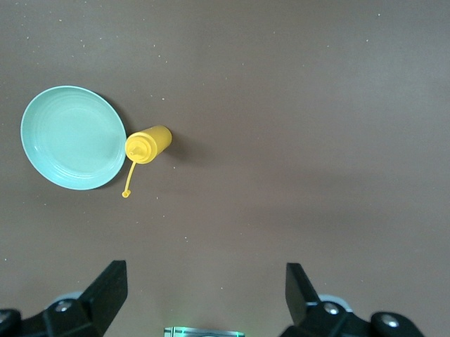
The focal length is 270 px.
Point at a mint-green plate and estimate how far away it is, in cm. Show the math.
Location: (72, 133)
Edge pixels: (34, 98), (113, 177)
Size in the image = sqrt((113 - 34)**2 + (177 - 98)**2) = 112 px
True size ~ 19.9 cm
Distance = focal length * true size / size in the image = 270 * 19.9 / 112 = 48.0 cm
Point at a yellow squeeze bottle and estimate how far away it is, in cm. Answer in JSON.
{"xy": [145, 144], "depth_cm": 38.8}
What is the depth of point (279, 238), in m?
0.59
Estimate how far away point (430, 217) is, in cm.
58.5
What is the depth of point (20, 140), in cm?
53.6
